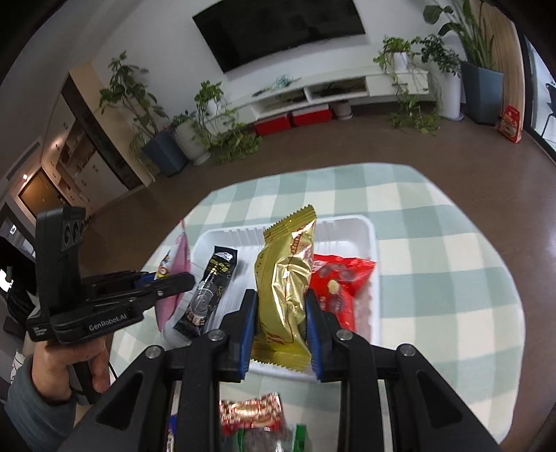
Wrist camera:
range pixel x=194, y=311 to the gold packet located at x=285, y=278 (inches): 8.0
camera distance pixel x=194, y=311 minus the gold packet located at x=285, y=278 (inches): 5.9
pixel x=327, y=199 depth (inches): 13.2
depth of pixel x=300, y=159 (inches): 55.1
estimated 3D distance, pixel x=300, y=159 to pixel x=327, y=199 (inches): 46.4
